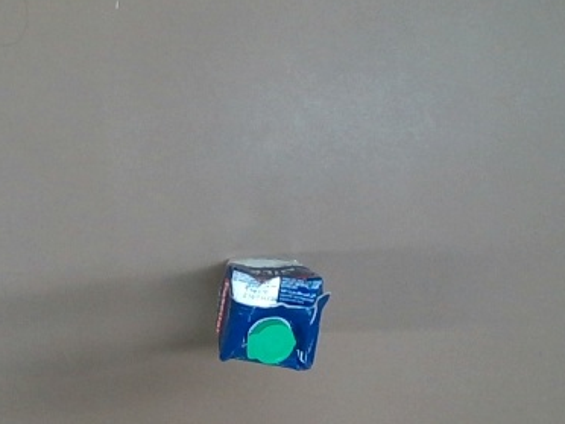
What is the distance between the camera and the green cap at (269, 336)?
407 millimetres.
Let's figure out how wide the green cap at (269, 336) is.
33 millimetres.
